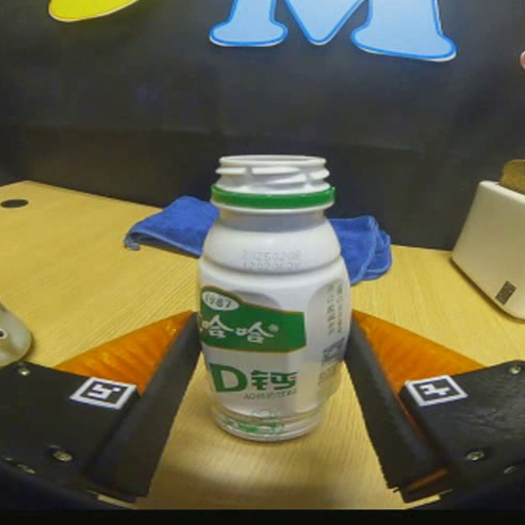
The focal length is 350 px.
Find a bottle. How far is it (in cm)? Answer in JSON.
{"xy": [272, 267], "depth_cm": 10.9}
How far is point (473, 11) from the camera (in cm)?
37.1
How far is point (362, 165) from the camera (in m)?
0.503
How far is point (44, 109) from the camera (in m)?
0.564
